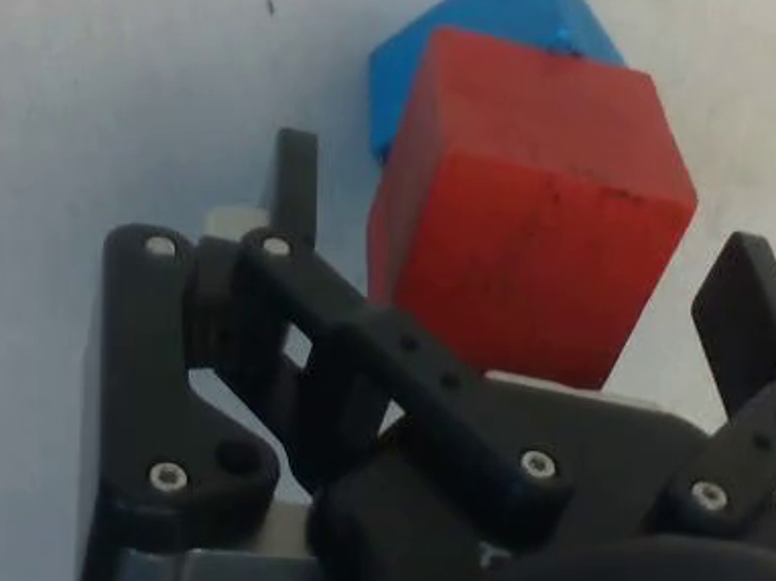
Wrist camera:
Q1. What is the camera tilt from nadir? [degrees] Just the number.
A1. 37

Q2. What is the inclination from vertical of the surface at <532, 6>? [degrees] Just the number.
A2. 1

